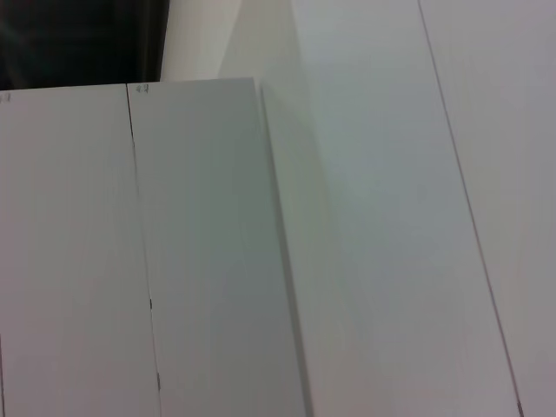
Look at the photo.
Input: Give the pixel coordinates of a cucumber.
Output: can't see any cucumber
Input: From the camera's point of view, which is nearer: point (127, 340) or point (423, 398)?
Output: point (423, 398)
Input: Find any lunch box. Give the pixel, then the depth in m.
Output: no lunch box in view
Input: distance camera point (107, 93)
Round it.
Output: 1.5 m
